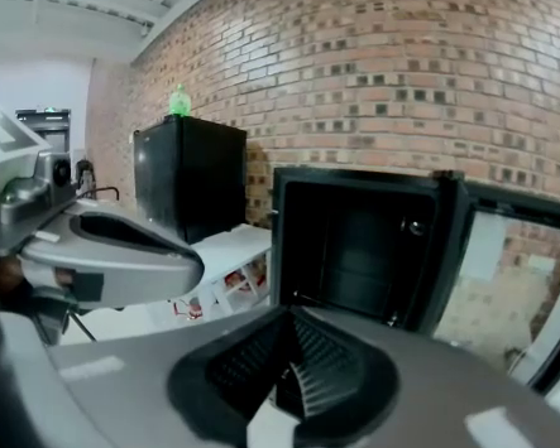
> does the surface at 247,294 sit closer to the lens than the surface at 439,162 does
no
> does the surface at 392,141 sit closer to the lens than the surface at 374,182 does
no
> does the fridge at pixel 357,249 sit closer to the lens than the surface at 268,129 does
yes
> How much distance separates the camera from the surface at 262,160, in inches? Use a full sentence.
The camera is separated from the surface at 262,160 by 35.7 in.
